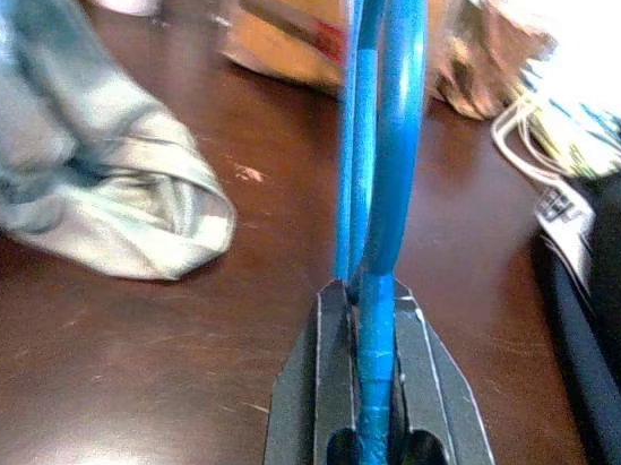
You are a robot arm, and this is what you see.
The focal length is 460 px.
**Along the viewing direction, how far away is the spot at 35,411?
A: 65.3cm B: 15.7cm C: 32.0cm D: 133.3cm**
B

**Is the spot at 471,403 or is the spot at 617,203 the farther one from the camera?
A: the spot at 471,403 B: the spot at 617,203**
B

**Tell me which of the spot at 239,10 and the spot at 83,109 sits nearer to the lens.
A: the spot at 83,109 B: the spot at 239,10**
A

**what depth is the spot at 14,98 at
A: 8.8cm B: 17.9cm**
B

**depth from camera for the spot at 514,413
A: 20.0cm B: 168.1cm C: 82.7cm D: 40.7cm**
A

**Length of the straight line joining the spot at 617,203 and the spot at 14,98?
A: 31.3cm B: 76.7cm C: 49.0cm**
A

